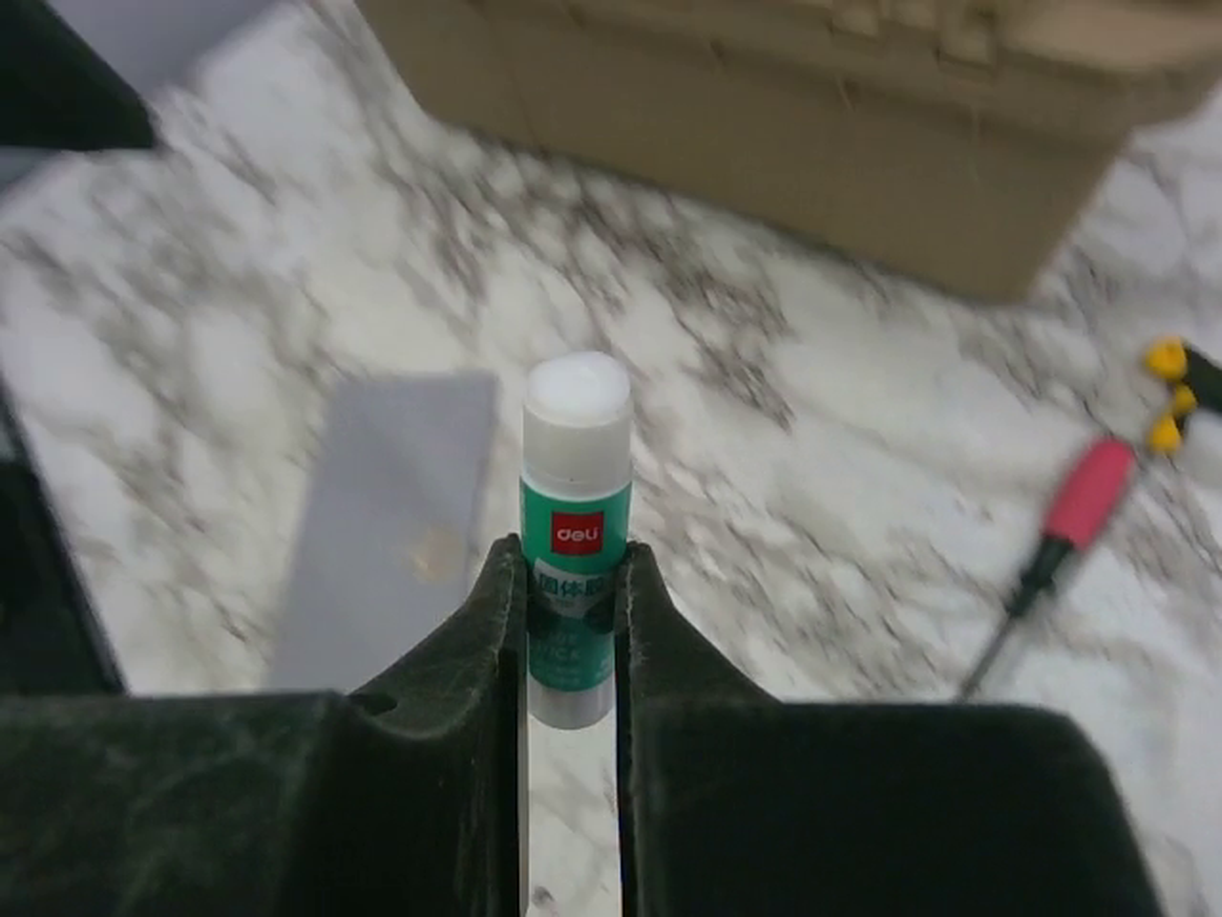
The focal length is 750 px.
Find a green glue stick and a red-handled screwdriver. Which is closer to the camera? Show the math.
Green glue stick: at (579, 392), depth ≈ 11.8 cm
Red-handled screwdriver: at (1100, 478), depth ≈ 33.9 cm
Compare the depths: 11.8 < 33.9
Closer: green glue stick
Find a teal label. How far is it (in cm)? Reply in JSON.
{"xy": [575, 543], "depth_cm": 13.0}
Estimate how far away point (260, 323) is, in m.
0.497
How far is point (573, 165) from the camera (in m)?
0.493
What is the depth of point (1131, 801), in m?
0.311
